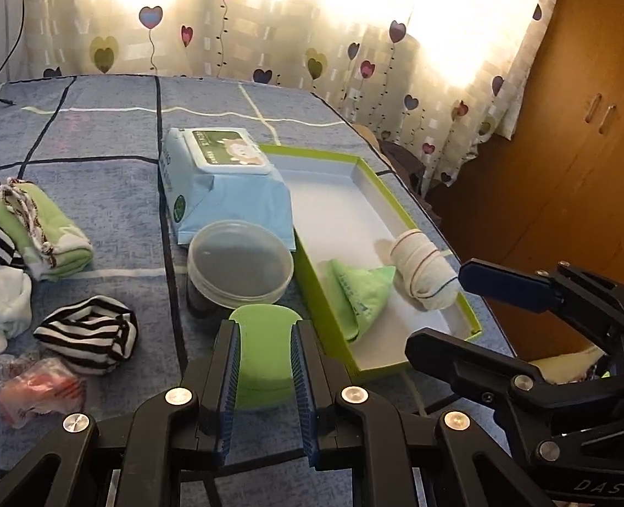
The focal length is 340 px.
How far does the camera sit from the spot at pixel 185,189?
approximately 26.1 centimeters
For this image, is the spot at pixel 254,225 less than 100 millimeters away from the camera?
nope
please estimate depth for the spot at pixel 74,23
approximately 39.7 centimeters
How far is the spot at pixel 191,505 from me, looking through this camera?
approximately 14.5 centimeters
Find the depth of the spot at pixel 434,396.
approximately 25.6 centimeters
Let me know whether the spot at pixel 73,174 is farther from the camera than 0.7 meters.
nope
